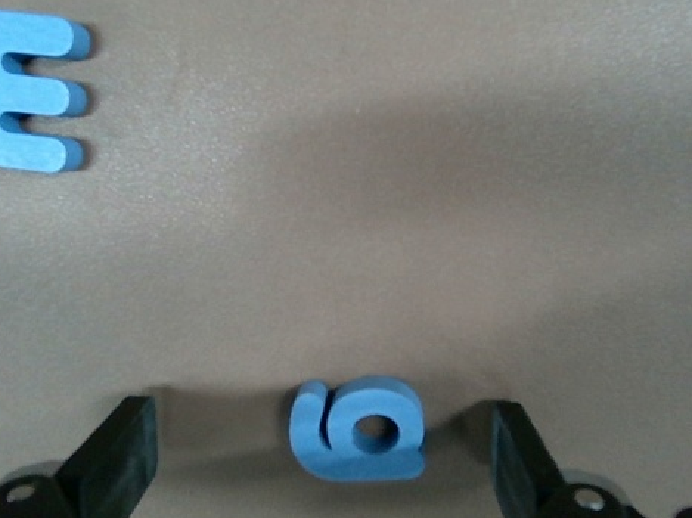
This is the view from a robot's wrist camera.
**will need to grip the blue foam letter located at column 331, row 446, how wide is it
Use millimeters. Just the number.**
33

